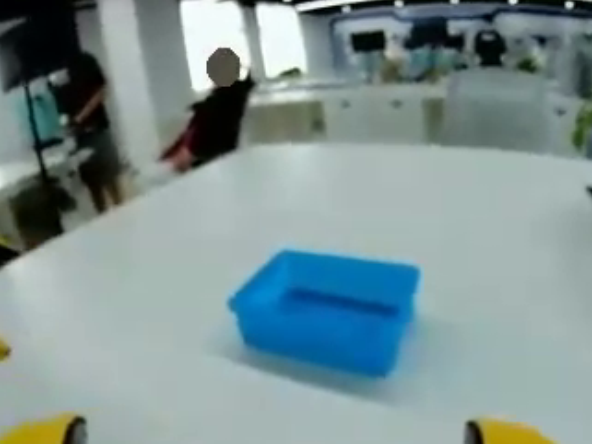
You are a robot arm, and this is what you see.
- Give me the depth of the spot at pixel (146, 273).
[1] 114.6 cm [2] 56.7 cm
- [2]
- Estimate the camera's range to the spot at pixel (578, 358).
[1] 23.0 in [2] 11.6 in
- [2]
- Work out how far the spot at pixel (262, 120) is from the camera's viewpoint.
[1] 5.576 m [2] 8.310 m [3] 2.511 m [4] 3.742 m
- [4]
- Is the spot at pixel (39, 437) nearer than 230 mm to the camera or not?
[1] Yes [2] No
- [1]
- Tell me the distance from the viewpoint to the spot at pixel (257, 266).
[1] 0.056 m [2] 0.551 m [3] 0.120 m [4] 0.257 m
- [2]
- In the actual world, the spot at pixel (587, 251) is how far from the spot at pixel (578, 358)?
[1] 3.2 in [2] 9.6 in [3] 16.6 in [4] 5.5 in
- [2]
